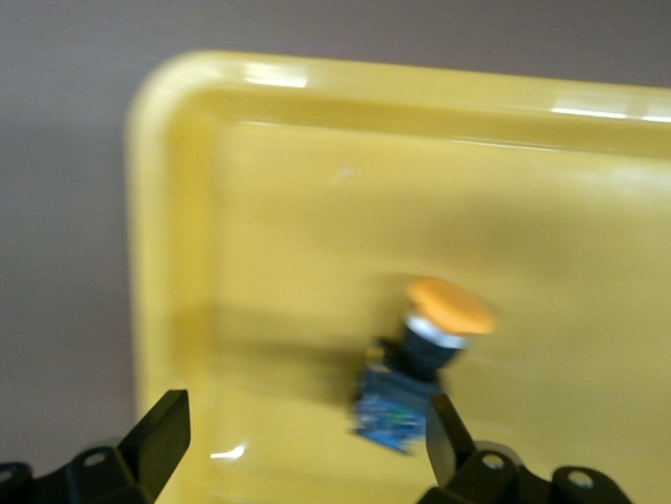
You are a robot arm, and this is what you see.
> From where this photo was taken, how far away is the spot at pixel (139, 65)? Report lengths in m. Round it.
0.18 m
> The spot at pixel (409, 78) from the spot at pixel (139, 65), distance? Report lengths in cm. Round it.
12 cm
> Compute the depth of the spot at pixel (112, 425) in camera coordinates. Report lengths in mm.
231 mm
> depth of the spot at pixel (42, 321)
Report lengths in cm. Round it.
22 cm
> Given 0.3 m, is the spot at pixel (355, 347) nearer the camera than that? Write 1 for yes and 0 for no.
1
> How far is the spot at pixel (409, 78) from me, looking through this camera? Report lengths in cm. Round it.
16 cm
